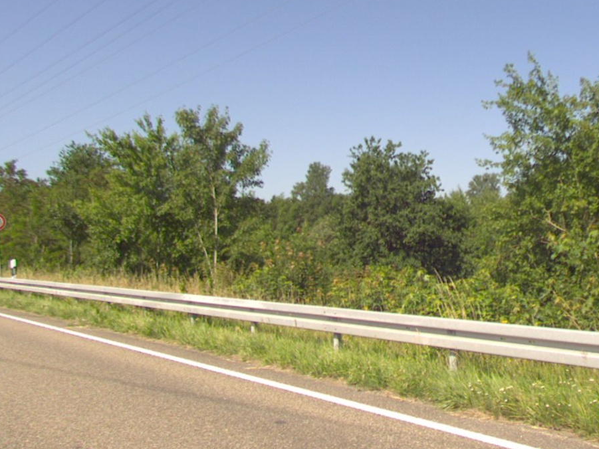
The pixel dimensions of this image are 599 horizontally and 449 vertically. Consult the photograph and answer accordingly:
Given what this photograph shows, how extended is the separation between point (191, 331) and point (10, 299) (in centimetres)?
1049

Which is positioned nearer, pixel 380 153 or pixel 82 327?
pixel 82 327

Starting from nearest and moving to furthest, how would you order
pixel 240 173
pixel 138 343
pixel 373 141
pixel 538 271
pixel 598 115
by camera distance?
pixel 138 343, pixel 538 271, pixel 598 115, pixel 240 173, pixel 373 141

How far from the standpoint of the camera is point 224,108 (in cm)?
2294

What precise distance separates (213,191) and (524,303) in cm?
1492

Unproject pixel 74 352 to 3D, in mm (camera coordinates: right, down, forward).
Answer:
(-3323, 1870, 10460)

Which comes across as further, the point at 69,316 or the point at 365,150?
the point at 365,150

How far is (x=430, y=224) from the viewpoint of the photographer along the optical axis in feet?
113

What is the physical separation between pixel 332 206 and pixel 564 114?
82.3 ft

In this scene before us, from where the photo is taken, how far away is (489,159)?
12.3m

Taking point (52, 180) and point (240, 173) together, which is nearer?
point (240, 173)

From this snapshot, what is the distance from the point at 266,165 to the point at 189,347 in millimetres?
13418

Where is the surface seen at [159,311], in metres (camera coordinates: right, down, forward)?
(-2.64, 1.64, 13.27)

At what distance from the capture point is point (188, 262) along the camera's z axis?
25.5m

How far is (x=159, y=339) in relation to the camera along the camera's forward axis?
1152cm

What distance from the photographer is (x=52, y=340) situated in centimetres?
1207

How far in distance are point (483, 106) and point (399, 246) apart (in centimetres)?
2910

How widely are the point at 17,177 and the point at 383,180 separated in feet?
111

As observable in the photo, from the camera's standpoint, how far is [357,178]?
38.6 m

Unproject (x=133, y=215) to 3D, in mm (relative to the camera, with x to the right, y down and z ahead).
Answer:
(-5612, -287, 23974)

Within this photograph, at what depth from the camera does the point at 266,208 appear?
23.6m

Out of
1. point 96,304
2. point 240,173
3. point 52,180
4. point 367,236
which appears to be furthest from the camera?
point 52,180

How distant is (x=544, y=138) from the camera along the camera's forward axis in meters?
12.1
